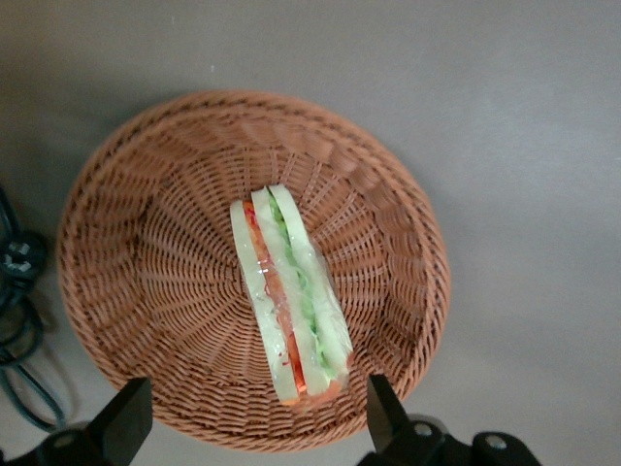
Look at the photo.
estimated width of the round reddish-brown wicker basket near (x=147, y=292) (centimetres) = 28.5
